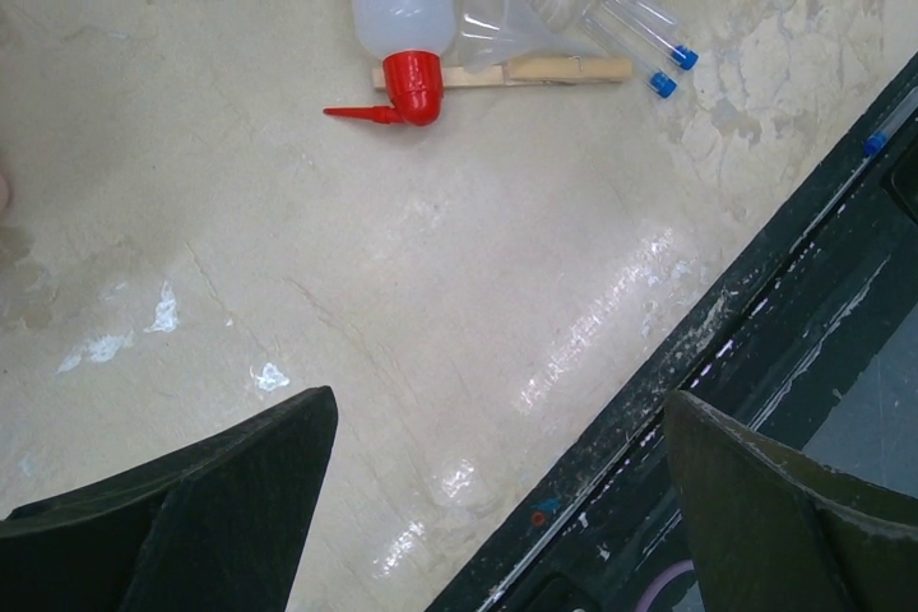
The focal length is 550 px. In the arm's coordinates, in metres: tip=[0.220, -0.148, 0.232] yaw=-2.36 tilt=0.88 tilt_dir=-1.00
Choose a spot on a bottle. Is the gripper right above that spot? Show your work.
Bottle: pixel (407, 28)
Where the gripper would land: (428, 350)
Gap right in the image ≈ -0.019 m
Gap up in the image ≈ 0.184 m
Image right, in the arm's axes = (cos(yaw), sin(yaw)) = (cos(-2.36), sin(-2.36)) = (-0.710, -0.704)
Image up, in the arm's axes = (-sin(yaw), cos(yaw)) = (0.704, -0.710)
Move = gap right × image right + gap up × image up = -0.019 × (-0.710, -0.704) + 0.184 × (0.704, -0.710) = (0.143, -0.117) m
Goal = tip + move = (0.220, -0.148) + (0.143, -0.117) = (0.363, -0.265) m
Length of the move = √(0.143² + (-0.117)²) = 0.185 m
Lined up (within 0.02 m)? 0.185 ≥ 0.02, so no
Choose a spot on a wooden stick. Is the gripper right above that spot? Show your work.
Wooden stick: pixel (538, 70)
Where the gripper would land: (428, 350)
Gap right in the image ≈ 0.068 m
Gap up in the image ≈ 0.186 m
Image right, in the arm's axes = (cos(yaw), sin(yaw)) = (cos(-2.36), sin(-2.36)) = (-0.710, -0.704)
Image up, in the arm's axes = (-sin(yaw), cos(yaw)) = (0.704, -0.710)
Move = gap right × image right + gap up × image up = 0.068 × (-0.710, -0.704) + 0.186 × (0.704, -0.710) = (0.083, -0.180) m
Goal = tip + move = (0.220, -0.148) + (0.083, -0.180) = (0.303, -0.328) m
Length of the move = √(0.083² + (-0.180)²) = 0.198 m
Lined up (within 0.02 m)? 0.198 ≥ 0.02, so no
